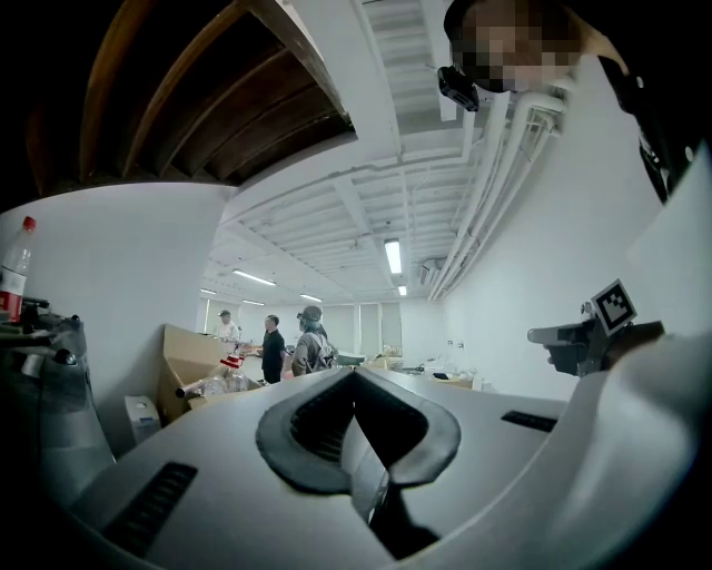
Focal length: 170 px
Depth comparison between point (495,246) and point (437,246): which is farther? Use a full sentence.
Of the pair point (495,246) and point (437,246), the one farther out is point (437,246).
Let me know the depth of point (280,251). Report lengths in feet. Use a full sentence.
The range from the camera to point (280,251) is 9.4 ft.
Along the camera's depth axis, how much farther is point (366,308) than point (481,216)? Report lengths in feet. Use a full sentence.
Along the depth axis, point (366,308) lies beyond point (481,216) by 11.9 ft.
